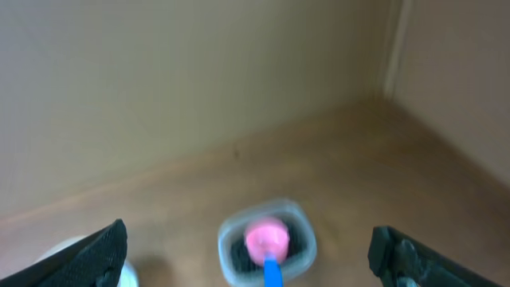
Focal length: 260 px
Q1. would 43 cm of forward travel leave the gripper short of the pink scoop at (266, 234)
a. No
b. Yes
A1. a. No

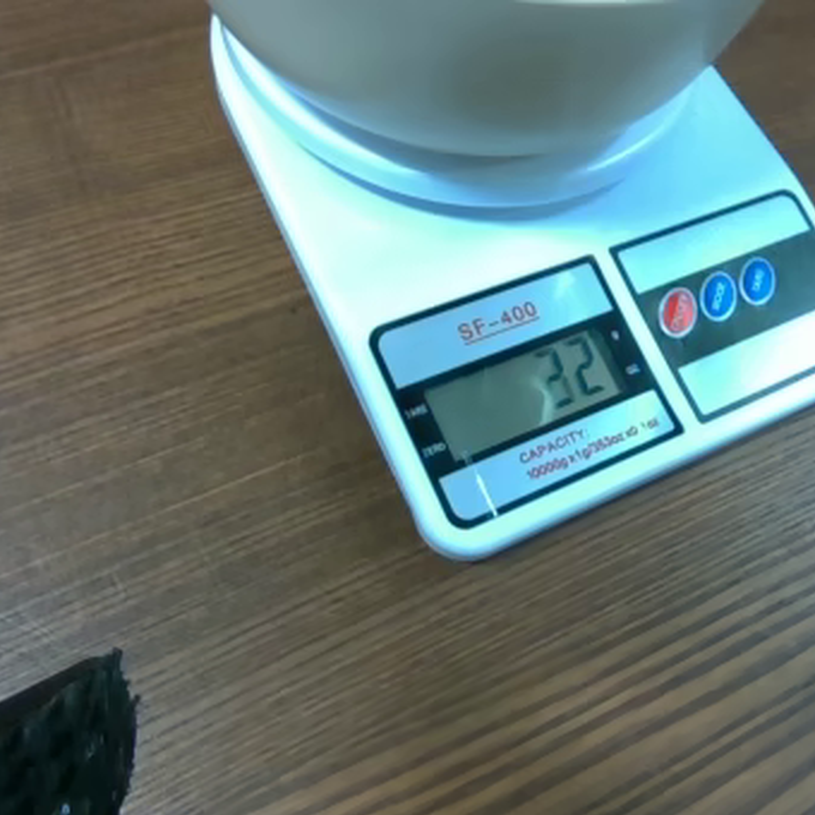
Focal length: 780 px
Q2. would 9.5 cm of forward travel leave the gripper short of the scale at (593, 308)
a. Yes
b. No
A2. a. Yes

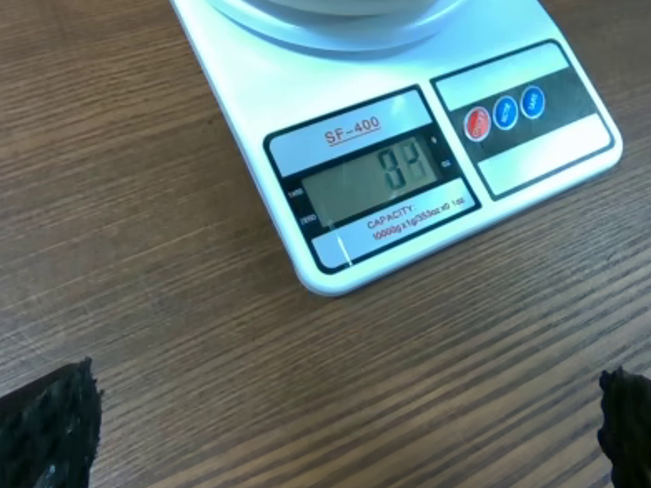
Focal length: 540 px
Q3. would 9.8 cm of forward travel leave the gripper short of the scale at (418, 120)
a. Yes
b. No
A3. a. Yes

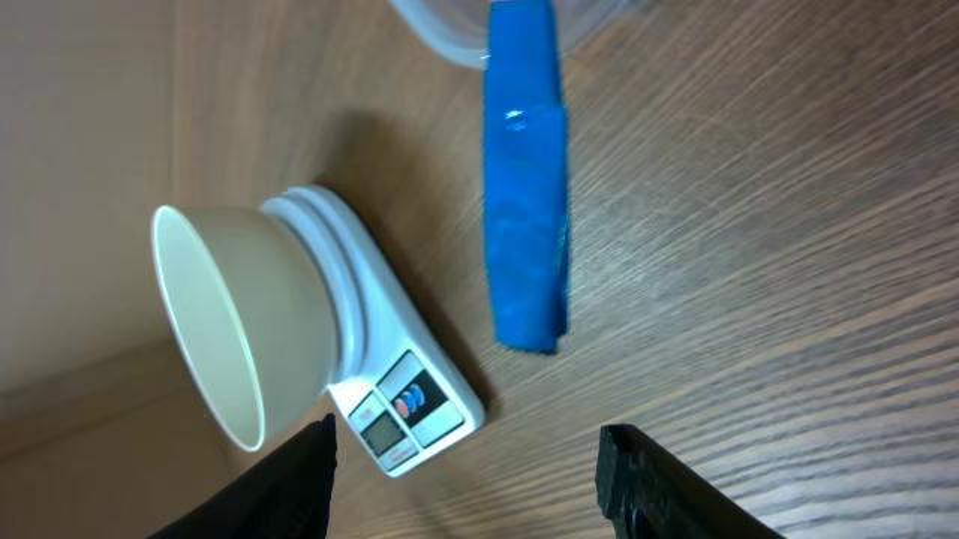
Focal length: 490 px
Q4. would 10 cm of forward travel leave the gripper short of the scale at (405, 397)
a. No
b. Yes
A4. b. Yes

